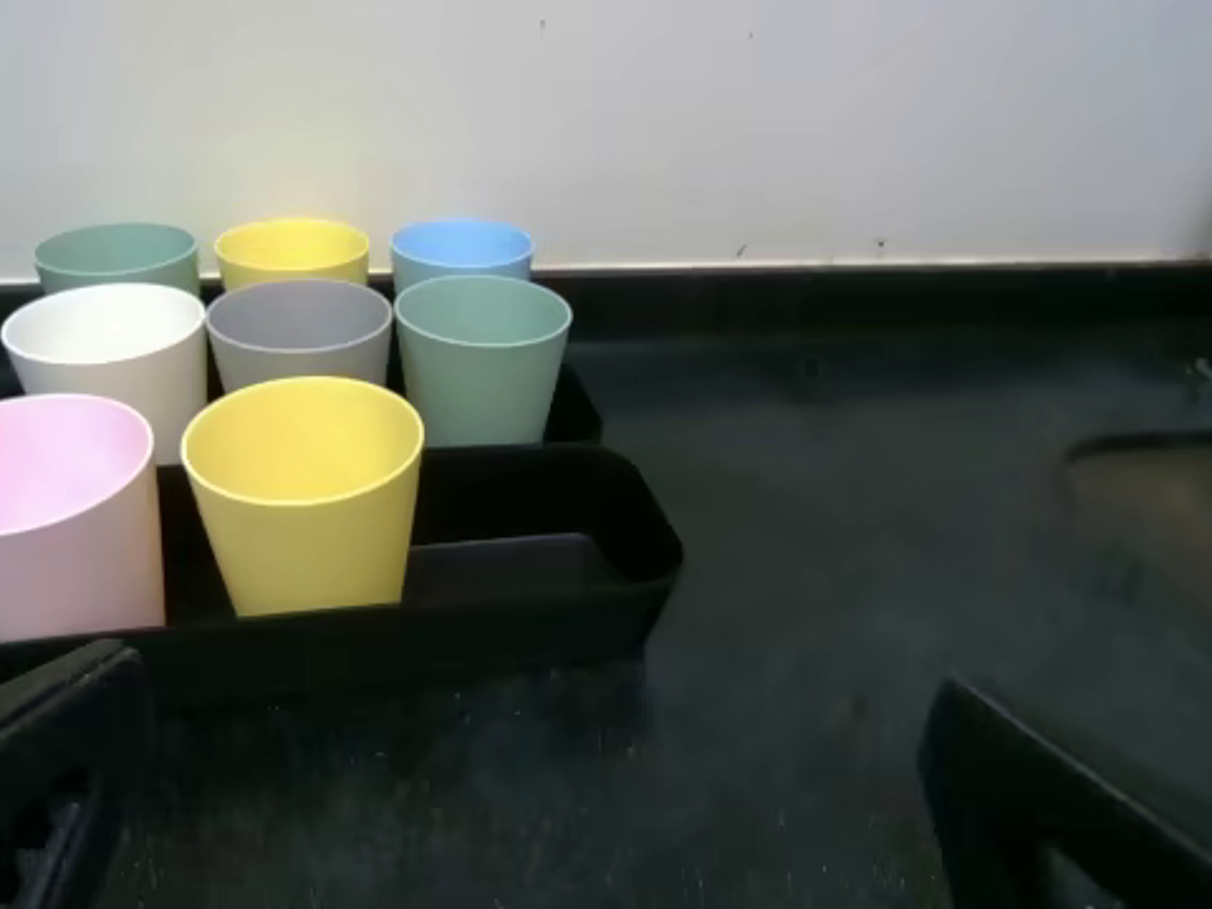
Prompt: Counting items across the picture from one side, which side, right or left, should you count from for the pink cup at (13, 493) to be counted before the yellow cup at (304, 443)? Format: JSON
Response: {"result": "left"}

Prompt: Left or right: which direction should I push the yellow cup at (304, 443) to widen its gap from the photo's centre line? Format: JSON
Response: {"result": "left"}

